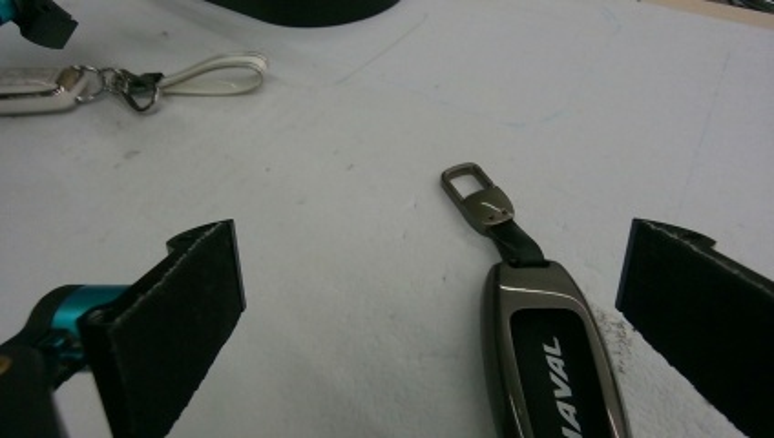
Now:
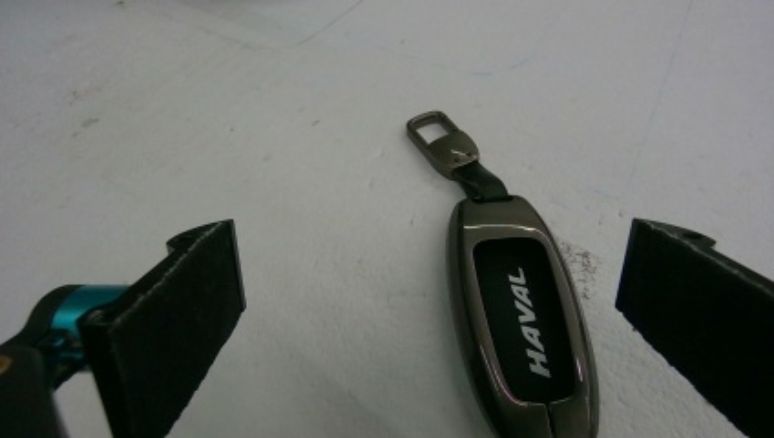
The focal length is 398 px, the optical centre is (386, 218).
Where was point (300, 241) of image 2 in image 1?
[333, 292]
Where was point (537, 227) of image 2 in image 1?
[572, 294]
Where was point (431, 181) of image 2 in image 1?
[464, 236]
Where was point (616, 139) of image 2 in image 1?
[651, 201]
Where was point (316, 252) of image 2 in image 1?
[349, 304]
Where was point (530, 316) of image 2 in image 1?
[566, 391]
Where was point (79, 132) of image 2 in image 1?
[121, 163]
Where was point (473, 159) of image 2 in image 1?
[508, 218]
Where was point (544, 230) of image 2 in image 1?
[580, 298]
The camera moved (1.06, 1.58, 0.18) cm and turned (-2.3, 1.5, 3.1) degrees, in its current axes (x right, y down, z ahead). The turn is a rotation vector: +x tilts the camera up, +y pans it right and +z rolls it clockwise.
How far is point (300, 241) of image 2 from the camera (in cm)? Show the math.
Same point in image 1: (333, 292)
Lens distortion: small
With the camera's turn undone = (333, 292) rotated by (2.3, -1.5, -3.1) degrees = (326, 279)
Disparity in y = 279 - 241 = 38 px
Pixels from centre = 279 - 218 = 61 px
Depth = (focal length * move down - pixels from centre * move ahead) / disparity = (398 * 1.58 - 61 * 0.18) / 38 = (628.84 - 10.98) / 38 = 617.86 / 38 = 16.3 cm
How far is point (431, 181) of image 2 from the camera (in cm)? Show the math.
Same point in image 1: (464, 236)
Lens distortion: small
With the camera's turn undone = (464, 236) rotated by (2.3, -1.5, -3.1) degrees = (454, 216)
Disparity in y = 216 - 181 = 35 px
Pixels from centre = 216 - 218 = -2 px
Depth = (focal length * move down - pixels from centre * move ahead) / disparity = (398 * 1.58 - (-2) * 0.18) / 35 = (628.84 - (-0.36)) / 35 = 629.2 / 35 = 18.0 cm
